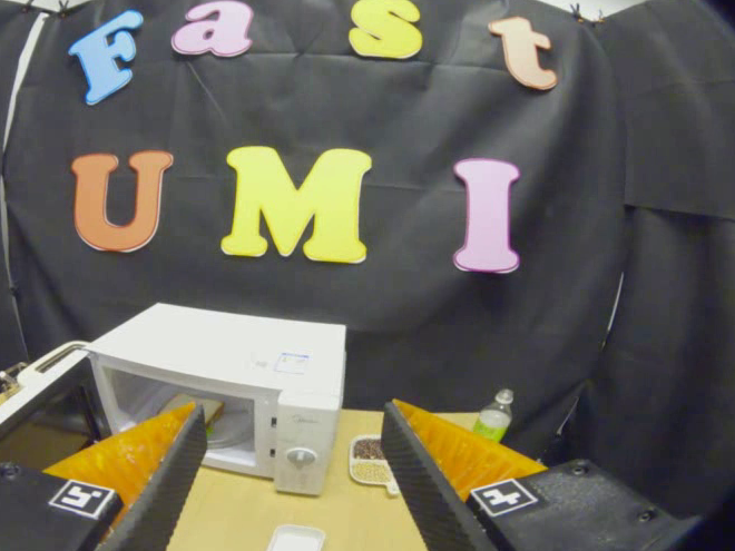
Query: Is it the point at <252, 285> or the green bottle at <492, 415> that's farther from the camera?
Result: The point at <252, 285>.
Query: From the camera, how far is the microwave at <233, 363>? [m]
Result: ~0.505m.
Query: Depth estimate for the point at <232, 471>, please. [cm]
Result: ~51.3cm.
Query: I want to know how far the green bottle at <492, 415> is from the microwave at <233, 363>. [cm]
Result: ~46.6cm.
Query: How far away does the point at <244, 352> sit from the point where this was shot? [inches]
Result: ~21.8in.
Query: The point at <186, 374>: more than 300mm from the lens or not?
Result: Yes.
